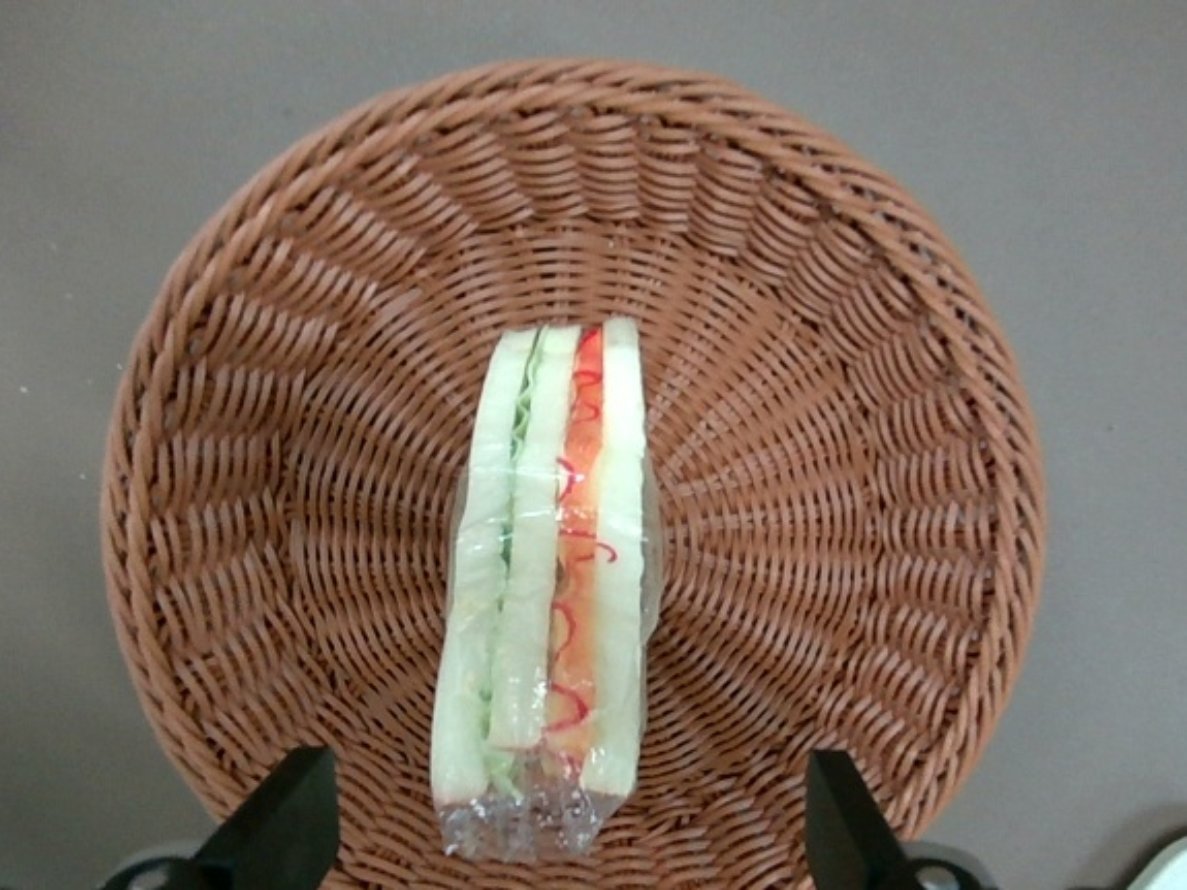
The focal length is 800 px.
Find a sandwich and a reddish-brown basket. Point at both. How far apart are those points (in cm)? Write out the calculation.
Sandwich: at (543, 591), depth ~ 20.0 cm
Reddish-brown basket: at (857, 517), depth ~ 29.2 cm
Difference across the image ~ 10.5 cm
Depth difference = 29.2 - 20.0 = 9.2 cm
Straight-line distance = sqrt(difference across the image**2 + depth difference**2) = sqrt(10.5**2 + 9.2**2) = 14.0 cm
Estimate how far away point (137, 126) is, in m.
0.280
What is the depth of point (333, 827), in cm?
14.9
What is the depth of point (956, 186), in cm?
29.0
